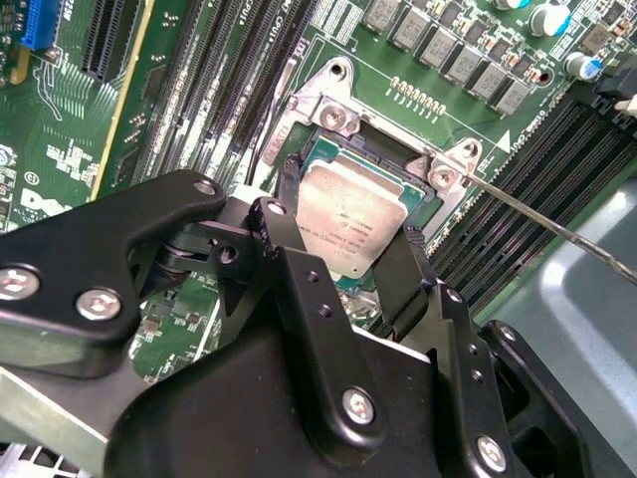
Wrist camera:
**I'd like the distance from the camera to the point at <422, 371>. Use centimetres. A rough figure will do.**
approximately 9cm

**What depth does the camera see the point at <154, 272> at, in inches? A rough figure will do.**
approximately 4in

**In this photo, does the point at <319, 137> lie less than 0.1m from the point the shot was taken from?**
no

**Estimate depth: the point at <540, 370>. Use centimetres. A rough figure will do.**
approximately 10cm

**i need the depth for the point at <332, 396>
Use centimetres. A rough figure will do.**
approximately 6cm

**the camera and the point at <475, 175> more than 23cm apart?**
no

